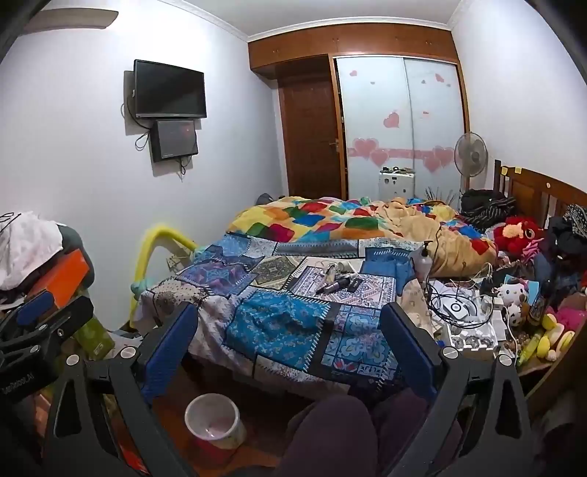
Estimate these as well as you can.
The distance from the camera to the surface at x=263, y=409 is 71.8cm.
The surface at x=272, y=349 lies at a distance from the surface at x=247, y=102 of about 258.2cm.
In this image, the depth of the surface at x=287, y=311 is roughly 59.9cm.
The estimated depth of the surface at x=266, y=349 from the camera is 55.7cm.
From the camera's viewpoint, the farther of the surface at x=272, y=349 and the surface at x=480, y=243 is the surface at x=480, y=243.
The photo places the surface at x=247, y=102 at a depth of 224.3cm.
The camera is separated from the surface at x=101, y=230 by 95.1cm.
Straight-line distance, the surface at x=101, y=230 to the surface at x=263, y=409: 121.3cm.
